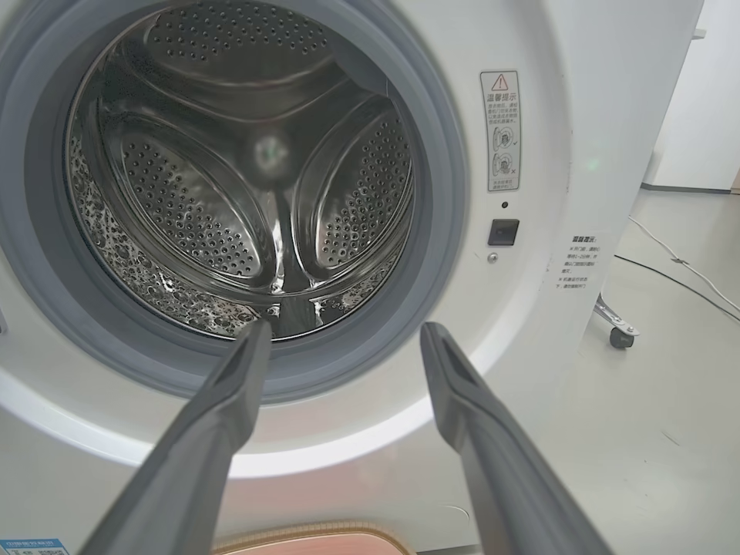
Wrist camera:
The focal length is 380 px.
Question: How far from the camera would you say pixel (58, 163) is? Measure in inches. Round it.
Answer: 11 in, roughly.

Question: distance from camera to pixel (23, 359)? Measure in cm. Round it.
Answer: I'd estimate 28 cm.

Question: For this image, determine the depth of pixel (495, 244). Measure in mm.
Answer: Looks like 306 mm.

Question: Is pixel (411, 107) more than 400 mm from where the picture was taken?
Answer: no

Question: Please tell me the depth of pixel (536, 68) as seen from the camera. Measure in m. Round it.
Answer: Approximately 0.25 m.

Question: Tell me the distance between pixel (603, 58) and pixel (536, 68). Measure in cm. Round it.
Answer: Roughly 4 cm.

